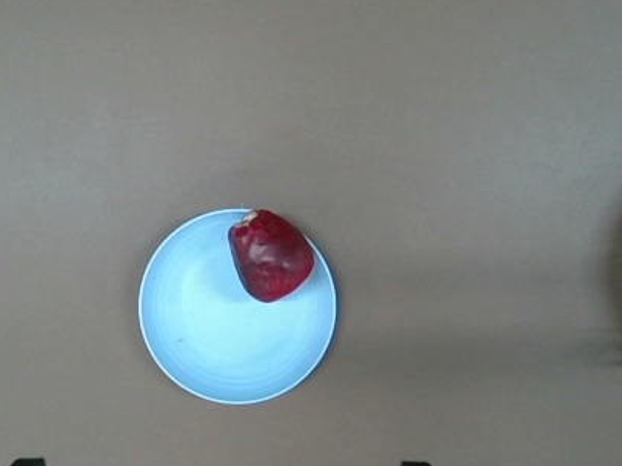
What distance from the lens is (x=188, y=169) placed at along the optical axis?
0.611 m

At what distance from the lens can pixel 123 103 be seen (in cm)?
60.4

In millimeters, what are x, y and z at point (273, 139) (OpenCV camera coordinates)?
(-40, -96, 619)

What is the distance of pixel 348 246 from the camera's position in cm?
62.9

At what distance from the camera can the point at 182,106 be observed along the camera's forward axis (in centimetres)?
60.9

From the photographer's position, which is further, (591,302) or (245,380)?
(591,302)

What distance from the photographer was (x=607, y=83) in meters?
0.649

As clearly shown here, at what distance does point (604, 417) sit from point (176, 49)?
0.598 meters

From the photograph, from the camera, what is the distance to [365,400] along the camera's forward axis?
634 millimetres

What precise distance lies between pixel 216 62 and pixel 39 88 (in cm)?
18.3

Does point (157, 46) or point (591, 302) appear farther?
point (591, 302)

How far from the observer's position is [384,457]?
2.093ft

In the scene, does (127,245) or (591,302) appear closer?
(127,245)

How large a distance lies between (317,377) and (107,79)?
0.379 metres

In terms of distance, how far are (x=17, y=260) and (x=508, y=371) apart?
0.532 m

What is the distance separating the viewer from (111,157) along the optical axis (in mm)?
604

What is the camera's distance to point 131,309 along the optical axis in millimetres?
610

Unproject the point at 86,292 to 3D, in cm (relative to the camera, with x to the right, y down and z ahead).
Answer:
(-23.5, 6.3, 60.5)

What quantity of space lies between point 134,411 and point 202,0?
16.99 inches

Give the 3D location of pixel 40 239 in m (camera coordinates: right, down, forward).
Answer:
(-0.281, 0.006, 0.599)

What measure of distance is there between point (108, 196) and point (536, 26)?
47.1 centimetres
